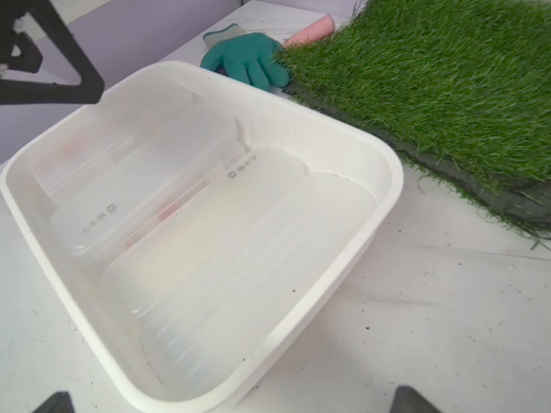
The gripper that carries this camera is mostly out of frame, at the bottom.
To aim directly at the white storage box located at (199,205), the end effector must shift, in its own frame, down.
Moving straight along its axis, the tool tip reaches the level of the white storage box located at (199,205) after 23.6 centimeters.
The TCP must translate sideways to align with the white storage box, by 3.0 centimeters left.
